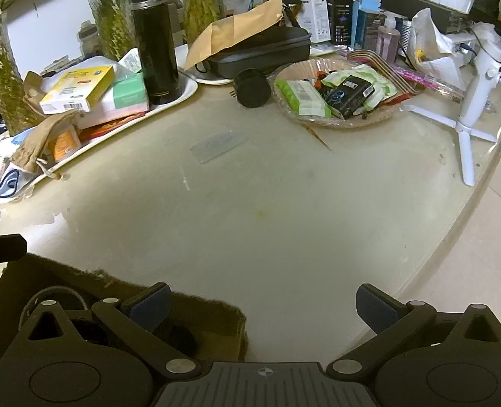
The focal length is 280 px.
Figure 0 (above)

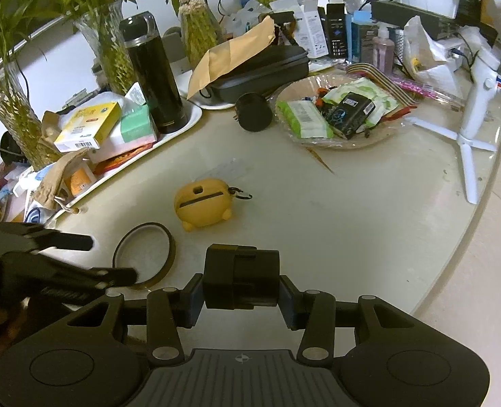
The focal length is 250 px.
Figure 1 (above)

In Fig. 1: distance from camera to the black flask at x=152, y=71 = 14.6 inches
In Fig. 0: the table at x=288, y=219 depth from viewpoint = 12.0 inches
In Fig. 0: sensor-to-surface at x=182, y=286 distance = 10.3 inches
